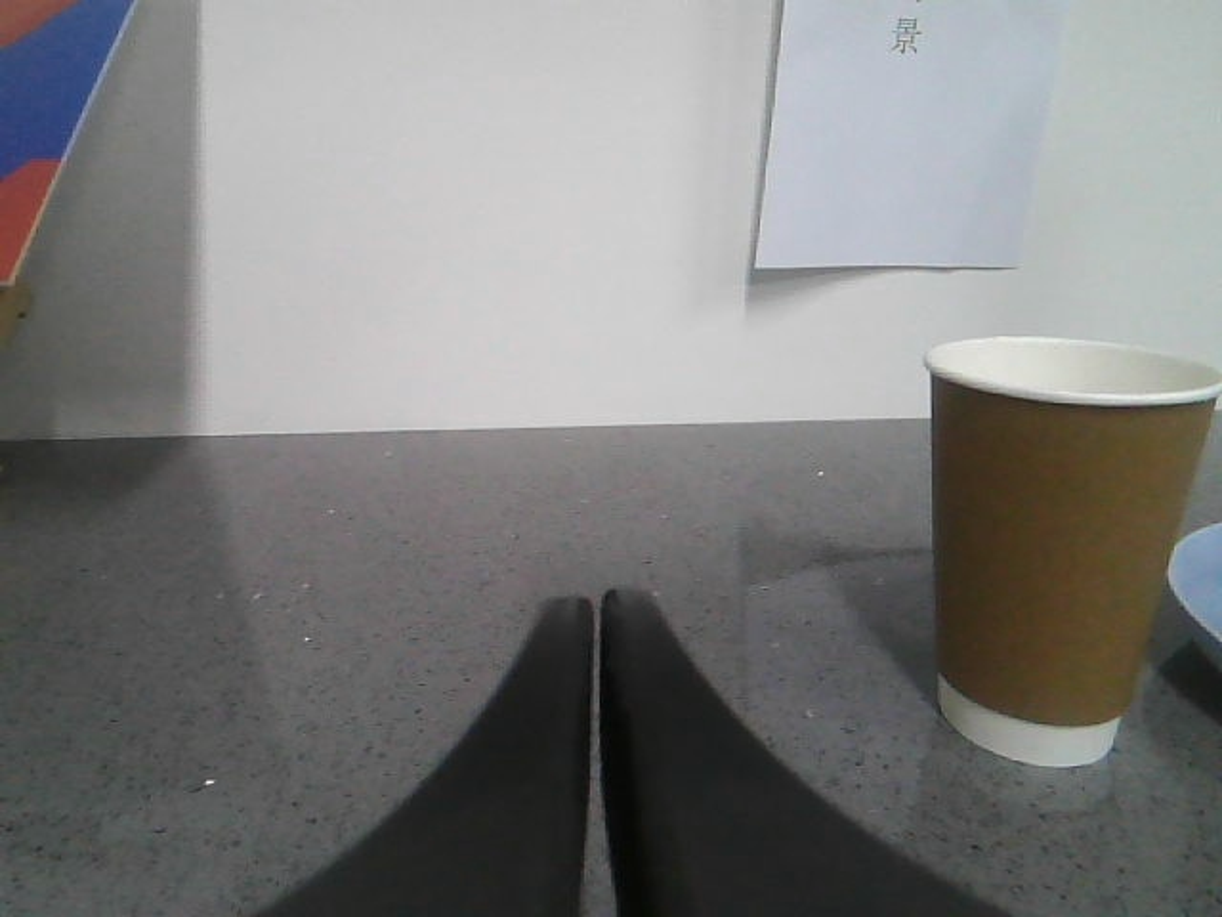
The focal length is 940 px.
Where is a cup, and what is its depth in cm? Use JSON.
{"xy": [1058, 547], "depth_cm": 28.6}
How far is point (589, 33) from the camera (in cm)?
61.6
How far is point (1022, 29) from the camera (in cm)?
62.9
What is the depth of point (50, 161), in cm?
41.9
